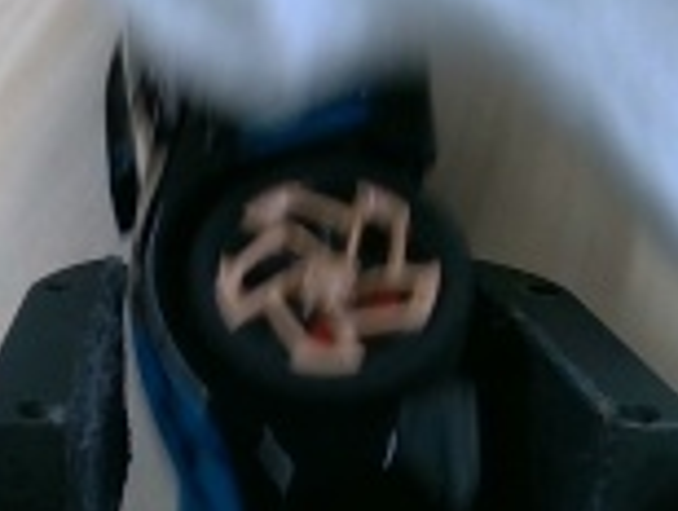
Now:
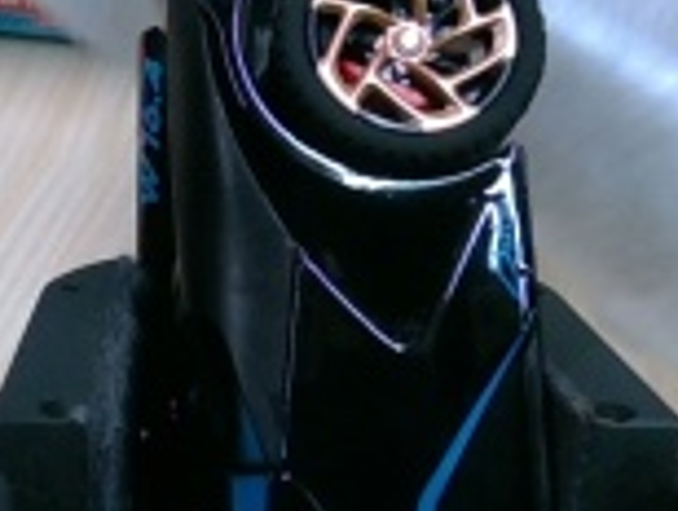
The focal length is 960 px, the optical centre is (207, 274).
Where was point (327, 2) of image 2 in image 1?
moved
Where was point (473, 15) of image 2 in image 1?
moved
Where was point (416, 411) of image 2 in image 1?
moved
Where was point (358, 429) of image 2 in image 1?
moved
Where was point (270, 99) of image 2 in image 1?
moved
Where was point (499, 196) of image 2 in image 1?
moved
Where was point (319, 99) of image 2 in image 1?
moved
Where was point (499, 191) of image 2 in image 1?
moved
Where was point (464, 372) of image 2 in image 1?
moved
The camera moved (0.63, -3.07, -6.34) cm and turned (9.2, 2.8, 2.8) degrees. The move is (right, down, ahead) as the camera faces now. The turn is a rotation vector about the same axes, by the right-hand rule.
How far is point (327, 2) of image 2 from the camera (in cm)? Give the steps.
Same point in image 1: it moved, so can't triangulate
Estimated depth ≈ 7.8 cm
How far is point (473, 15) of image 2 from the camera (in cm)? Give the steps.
Same point in image 1: it moved, so can't triangulate
Estimated depth ≈ 7.7 cm
